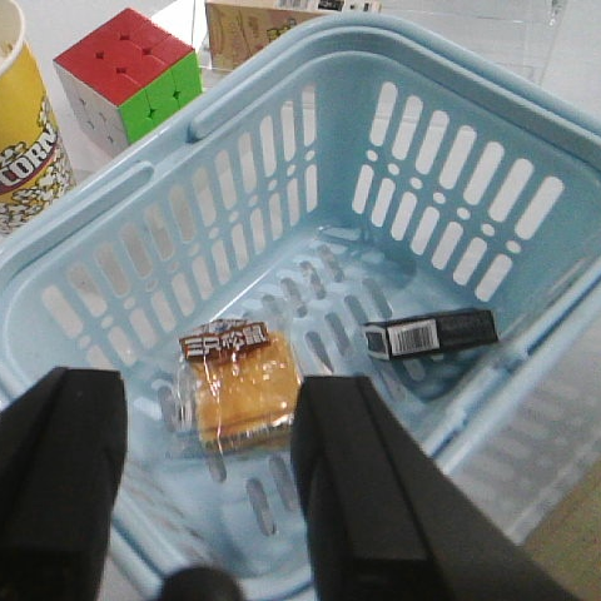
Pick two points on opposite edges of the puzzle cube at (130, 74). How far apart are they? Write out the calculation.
True size: about 11.8 cm
Opposite edges: (75, 113), (180, 40)
Size in pixels = sqrt((180 - 75)^2 + (113 - 40)^2) = 128 px
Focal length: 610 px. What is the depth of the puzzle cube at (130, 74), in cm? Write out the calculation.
Depth = focal length * true size / size in pixels = 610 * 11.8 / 128 = 56.2 cm
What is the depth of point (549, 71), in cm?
58.8
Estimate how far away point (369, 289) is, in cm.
48.1
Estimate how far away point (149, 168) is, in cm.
34.0
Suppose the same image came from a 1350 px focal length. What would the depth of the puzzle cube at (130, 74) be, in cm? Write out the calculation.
Depth = focal length * true size / size in pixels = 1350 * 11.8 / 128 = 124.5 cm
